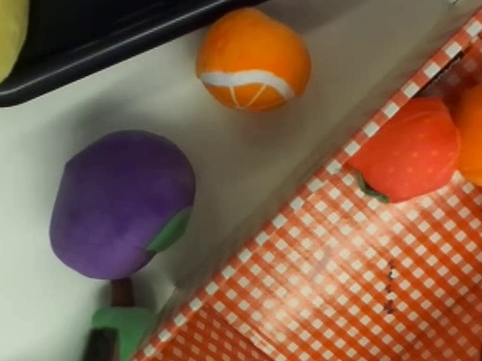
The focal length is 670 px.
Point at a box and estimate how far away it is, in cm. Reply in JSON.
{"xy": [307, 358], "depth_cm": 41.5}
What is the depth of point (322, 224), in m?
0.385
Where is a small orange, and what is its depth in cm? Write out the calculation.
Location: (250, 57)
Opposite edges: (205, 37), (303, 91)
Size in pixels = √((303 − 205)² + (91 − 37)²) = 112 px
True size ≈ 5.4 cm
Distance = focal length × true size / size in pixels = 670 × 5.4 / 112 = 32.3 cm
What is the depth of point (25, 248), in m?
0.398
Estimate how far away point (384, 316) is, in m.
0.408
